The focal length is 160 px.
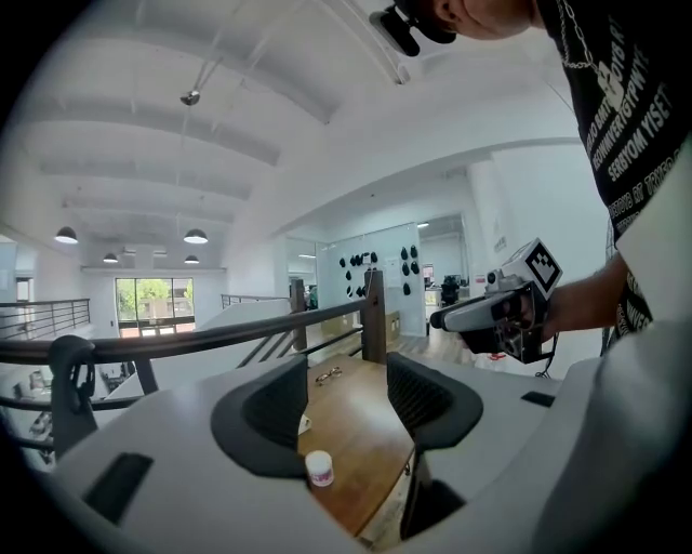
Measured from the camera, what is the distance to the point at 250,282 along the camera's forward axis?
4006 millimetres

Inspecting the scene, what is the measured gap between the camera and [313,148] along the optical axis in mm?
2080

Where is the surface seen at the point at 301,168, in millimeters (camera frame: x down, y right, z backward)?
(-1706, -740, -2253)

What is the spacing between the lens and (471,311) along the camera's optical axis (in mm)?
155

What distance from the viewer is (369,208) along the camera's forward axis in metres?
3.785

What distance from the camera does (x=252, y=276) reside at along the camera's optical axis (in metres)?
3.913

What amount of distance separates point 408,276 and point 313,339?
96.58 inches

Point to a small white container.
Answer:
(319,467)

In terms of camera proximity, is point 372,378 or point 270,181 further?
point 270,181

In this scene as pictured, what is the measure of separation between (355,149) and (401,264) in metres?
2.387

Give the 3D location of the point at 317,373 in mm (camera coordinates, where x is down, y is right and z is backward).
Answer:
(482, -151, -728)

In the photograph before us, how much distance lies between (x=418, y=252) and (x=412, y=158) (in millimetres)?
2200

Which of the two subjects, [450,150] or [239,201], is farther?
[239,201]

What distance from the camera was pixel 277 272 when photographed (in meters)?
3.309

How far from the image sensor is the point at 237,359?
1.646m

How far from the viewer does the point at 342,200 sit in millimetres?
1856

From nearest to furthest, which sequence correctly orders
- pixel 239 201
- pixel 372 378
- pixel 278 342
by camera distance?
1. pixel 372 378
2. pixel 278 342
3. pixel 239 201

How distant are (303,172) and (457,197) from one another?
9.336 feet
